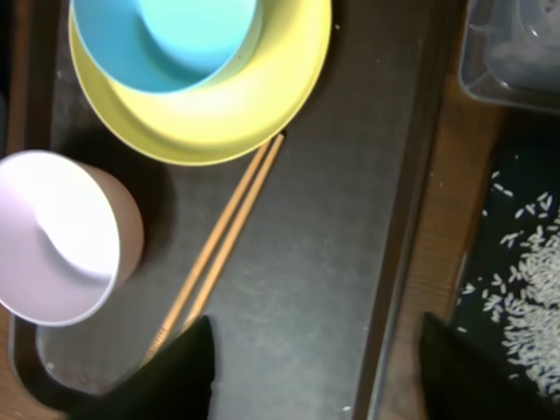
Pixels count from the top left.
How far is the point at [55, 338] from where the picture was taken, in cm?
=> 33.6 centimeters
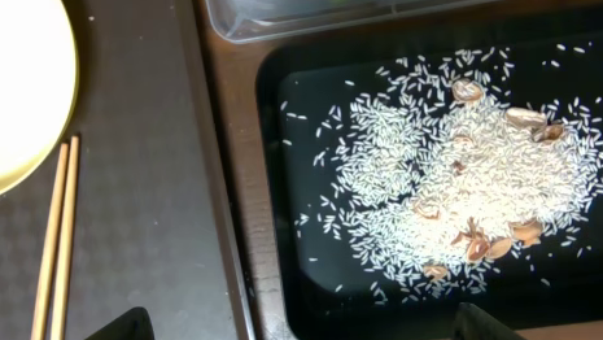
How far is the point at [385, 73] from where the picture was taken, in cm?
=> 28.3 centimeters
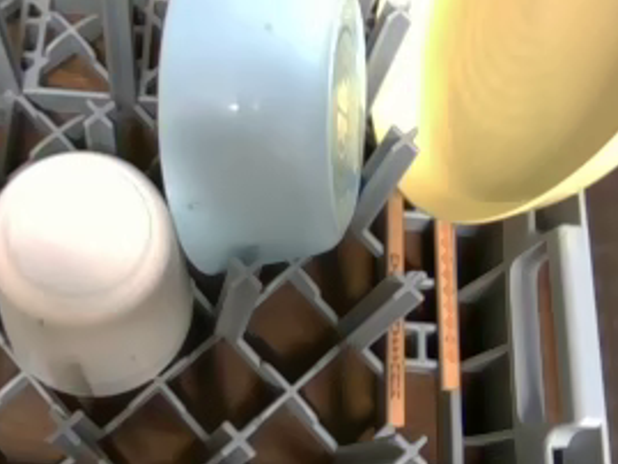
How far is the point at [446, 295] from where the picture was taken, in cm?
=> 32.6 centimeters
